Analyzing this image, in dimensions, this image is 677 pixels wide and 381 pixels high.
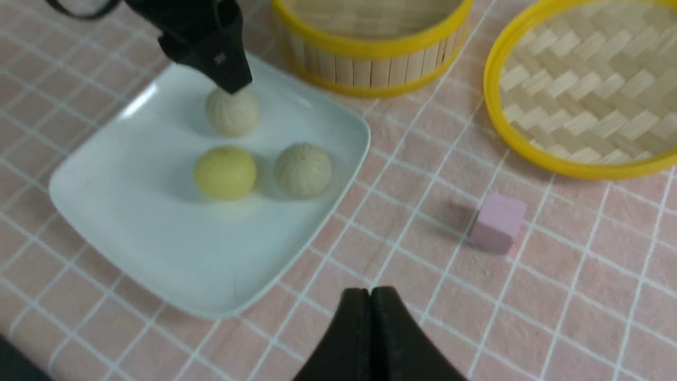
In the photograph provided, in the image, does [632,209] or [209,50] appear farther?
[632,209]

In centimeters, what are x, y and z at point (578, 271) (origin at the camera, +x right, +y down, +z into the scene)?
(19.9, 6.2, 41.8)

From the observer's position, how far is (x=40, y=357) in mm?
389

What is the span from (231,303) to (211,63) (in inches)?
7.76

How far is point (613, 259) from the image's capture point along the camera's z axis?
0.423 m

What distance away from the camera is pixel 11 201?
0.469 m

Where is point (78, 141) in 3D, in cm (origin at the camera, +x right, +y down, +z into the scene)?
(-28.3, -6.1, 50.5)

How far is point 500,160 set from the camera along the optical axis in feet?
1.576

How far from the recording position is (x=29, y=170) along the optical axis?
0.489 meters

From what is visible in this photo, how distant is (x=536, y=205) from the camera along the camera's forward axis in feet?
1.483

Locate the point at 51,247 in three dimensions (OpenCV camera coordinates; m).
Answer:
(-0.273, 0.045, 0.443)

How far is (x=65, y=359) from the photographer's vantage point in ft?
1.275

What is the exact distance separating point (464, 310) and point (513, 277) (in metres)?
0.055

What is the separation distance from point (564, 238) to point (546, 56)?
216 mm

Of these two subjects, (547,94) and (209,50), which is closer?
(209,50)

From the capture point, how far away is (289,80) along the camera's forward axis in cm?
51.3

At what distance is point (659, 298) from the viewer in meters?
0.403

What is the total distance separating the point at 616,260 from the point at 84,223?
479 mm

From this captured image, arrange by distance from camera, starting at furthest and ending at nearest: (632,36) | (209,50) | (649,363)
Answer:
(632,36), (649,363), (209,50)

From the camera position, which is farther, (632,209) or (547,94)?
(547,94)

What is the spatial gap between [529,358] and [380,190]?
0.194 metres

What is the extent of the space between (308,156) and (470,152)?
0.555ft

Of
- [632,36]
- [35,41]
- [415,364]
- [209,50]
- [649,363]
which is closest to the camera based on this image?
[415,364]
